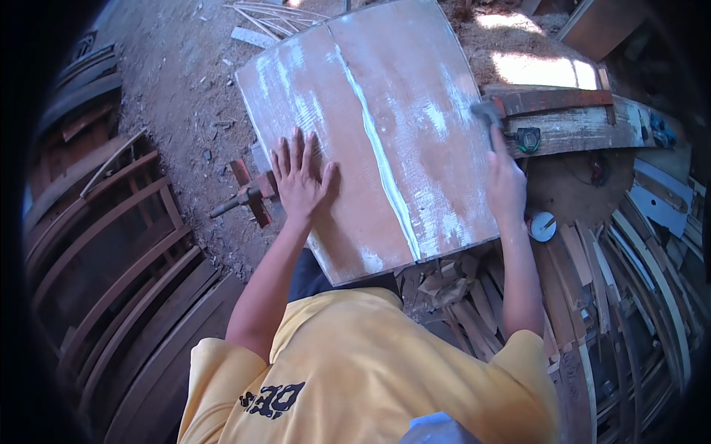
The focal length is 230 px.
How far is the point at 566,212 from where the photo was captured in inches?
48.81

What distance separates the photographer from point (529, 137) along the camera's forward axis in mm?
436

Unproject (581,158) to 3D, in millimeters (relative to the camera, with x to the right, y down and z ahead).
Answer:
(1546, -537, 1078)

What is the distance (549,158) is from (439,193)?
123.4cm

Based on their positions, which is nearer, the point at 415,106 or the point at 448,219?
the point at 415,106

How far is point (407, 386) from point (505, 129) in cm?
57.6

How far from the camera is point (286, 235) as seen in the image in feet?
1.369

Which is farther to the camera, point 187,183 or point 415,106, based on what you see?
point 187,183

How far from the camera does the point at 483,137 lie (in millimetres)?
412

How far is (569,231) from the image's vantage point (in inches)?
49.20

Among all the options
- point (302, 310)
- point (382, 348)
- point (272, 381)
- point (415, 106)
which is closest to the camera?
point (272, 381)

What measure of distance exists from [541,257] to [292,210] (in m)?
1.433

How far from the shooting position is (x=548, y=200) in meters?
1.168

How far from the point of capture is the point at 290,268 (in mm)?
401

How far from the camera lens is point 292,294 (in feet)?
1.919

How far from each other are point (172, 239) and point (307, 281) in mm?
1403

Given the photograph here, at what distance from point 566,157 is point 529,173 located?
0.471 m

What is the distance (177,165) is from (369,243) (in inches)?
59.12

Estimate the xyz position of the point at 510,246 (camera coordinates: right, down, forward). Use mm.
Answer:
(246, 27, 354)

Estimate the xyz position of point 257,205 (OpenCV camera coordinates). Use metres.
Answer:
(-0.297, -0.065, 0.537)

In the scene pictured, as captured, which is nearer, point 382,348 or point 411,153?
point 382,348

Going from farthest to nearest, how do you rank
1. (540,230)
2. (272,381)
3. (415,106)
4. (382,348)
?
1. (540,230)
2. (415,106)
3. (382,348)
4. (272,381)

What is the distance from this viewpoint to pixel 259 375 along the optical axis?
22.3cm
